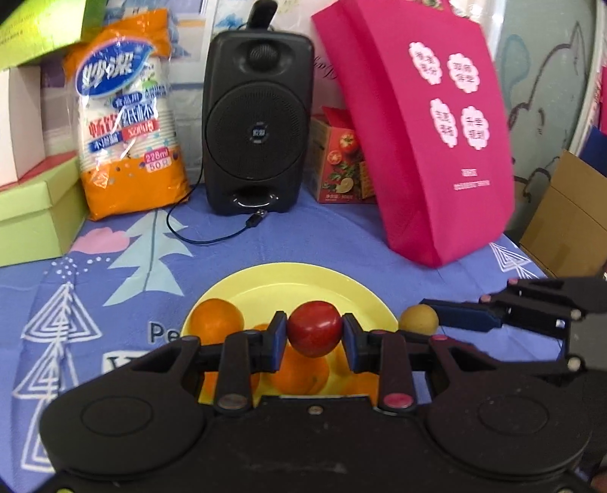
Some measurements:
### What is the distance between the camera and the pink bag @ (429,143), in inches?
11.7 in

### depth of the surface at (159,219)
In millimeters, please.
313 mm

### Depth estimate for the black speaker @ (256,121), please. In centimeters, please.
28.2 cm

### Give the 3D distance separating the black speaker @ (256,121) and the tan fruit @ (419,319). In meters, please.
0.255 m

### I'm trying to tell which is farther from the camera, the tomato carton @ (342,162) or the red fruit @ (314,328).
The tomato carton

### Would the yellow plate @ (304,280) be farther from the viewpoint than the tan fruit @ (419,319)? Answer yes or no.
Yes

